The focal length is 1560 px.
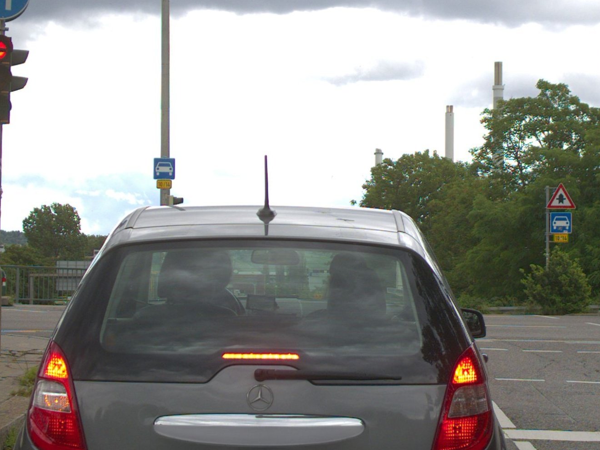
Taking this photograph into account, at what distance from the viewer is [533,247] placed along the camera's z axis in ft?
211

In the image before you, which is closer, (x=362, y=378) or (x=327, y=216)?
(x=362, y=378)

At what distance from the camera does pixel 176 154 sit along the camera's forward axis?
46.4 metres

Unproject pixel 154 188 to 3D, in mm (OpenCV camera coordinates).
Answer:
(-3996, -992, 43139)

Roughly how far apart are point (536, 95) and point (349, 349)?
228 ft

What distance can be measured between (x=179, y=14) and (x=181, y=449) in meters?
42.2

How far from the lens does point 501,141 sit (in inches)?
2916

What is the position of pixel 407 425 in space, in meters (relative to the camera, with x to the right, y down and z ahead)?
(0.36, 0.66, 5.15)

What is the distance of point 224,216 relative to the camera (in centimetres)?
571

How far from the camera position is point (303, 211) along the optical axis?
592 centimetres

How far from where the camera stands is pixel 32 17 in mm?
15459

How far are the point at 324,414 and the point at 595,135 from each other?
220 ft

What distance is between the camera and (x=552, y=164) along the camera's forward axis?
61292 mm

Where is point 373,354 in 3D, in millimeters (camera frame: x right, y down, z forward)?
(241, 425, 5148)

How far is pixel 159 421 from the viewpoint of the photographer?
509cm

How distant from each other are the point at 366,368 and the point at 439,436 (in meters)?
0.43

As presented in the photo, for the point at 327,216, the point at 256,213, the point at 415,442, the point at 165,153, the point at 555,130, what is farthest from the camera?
the point at 555,130

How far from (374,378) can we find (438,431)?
29cm

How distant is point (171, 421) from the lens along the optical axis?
5082 millimetres

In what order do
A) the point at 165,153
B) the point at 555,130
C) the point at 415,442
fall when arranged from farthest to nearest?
the point at 555,130 > the point at 165,153 > the point at 415,442

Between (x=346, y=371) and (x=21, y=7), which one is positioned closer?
(x=346, y=371)

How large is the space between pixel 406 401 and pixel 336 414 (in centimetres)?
23
